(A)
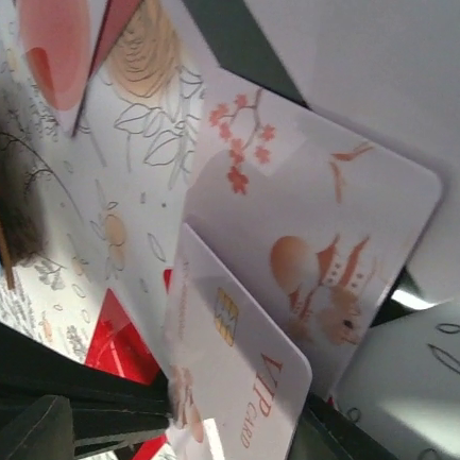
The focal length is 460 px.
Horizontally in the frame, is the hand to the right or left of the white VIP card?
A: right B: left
B
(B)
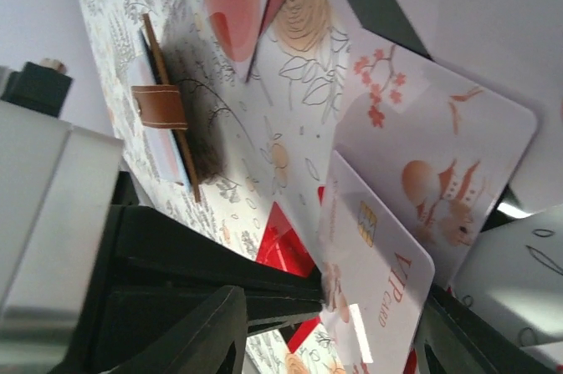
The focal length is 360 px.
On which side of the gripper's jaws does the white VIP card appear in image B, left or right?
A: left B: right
B
